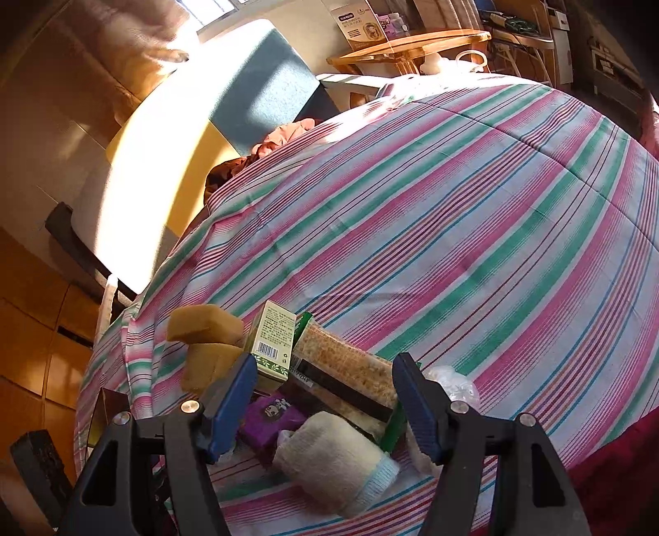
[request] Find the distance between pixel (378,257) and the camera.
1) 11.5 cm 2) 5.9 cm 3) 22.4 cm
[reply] 3) 22.4 cm
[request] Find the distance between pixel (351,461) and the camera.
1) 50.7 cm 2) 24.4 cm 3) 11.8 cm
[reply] 3) 11.8 cm
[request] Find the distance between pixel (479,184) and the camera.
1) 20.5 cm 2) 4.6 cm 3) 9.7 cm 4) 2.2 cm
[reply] 1) 20.5 cm
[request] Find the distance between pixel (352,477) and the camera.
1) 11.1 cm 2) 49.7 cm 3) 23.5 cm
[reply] 1) 11.1 cm
